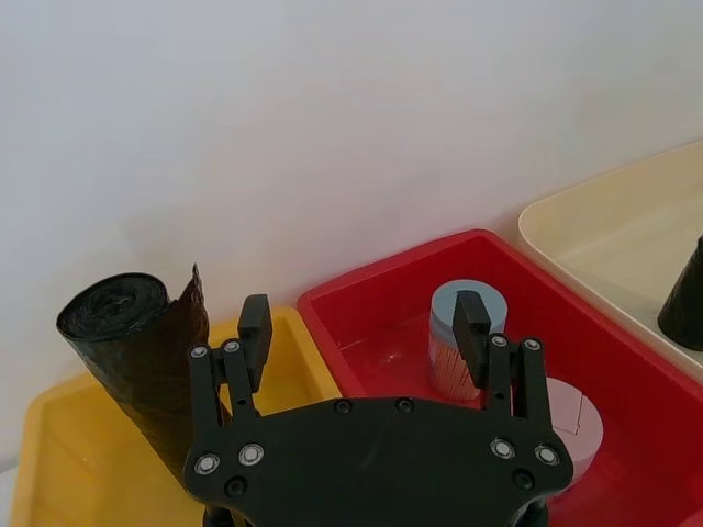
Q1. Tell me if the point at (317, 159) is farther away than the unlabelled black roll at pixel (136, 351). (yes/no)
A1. yes

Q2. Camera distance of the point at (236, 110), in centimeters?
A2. 25.2 centimeters

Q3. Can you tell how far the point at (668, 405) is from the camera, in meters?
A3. 0.254 meters

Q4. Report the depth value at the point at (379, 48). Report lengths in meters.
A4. 0.269 meters

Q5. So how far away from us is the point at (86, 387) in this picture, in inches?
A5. 11.1 inches

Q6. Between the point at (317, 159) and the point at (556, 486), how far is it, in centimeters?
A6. 24.0 centimeters

